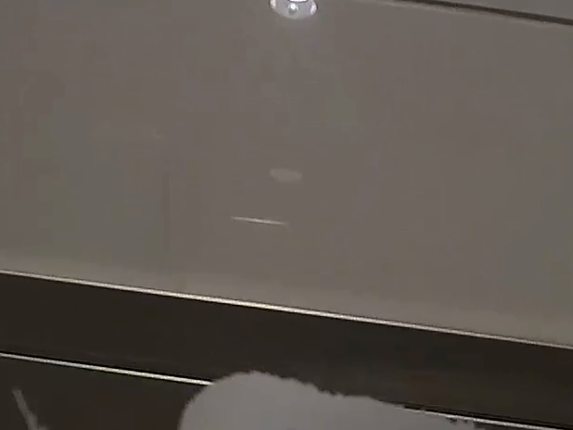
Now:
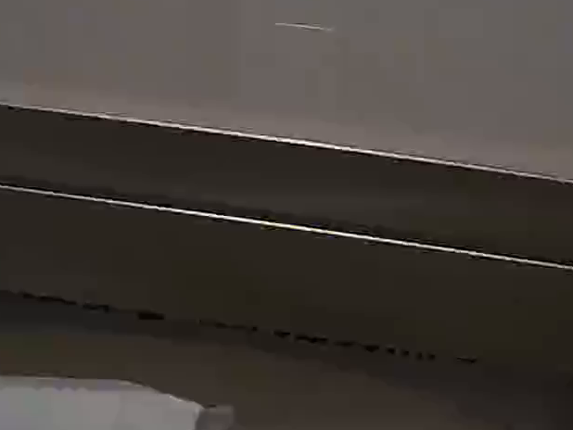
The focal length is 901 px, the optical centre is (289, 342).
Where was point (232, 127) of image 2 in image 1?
[188, 292]
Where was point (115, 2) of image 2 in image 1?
[75, 172]
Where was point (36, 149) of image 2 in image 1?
out of view
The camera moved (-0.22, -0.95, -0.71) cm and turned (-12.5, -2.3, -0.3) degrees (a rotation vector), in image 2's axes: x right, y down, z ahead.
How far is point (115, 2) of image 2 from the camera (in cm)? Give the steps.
Same point in image 1: (75, 172)
Lens distortion: too large to triangulate
Estimated depth: about 28.7 cm
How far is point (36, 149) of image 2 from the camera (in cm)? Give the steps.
Same point in image 1: out of view, so can't triangulate
Estimated depth: about 28.1 cm
